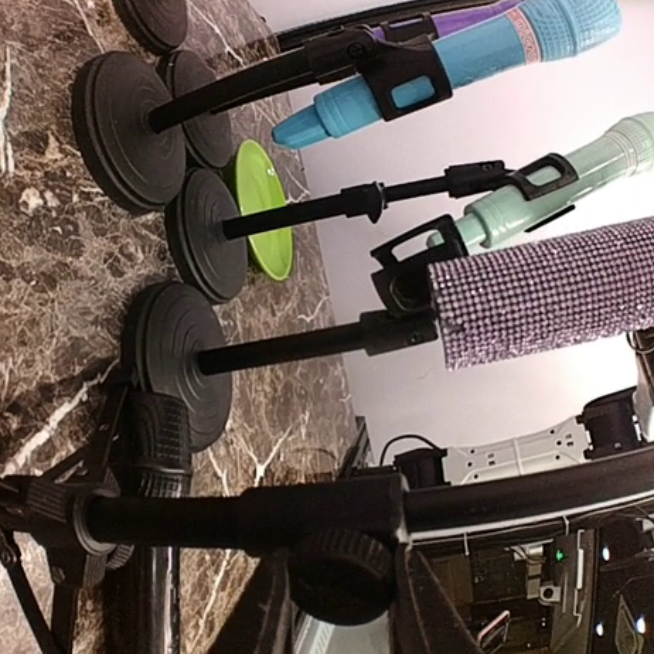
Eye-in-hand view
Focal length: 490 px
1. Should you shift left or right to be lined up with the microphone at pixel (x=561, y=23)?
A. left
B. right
B
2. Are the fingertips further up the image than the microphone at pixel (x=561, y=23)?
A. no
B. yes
A
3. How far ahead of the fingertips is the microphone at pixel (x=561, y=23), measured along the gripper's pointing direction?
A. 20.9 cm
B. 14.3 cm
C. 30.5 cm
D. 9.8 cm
A
